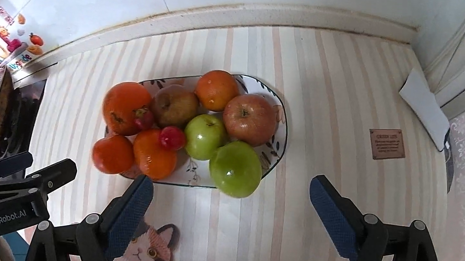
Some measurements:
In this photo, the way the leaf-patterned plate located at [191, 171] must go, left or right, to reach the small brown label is right.
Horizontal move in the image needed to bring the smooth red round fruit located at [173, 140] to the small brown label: right.
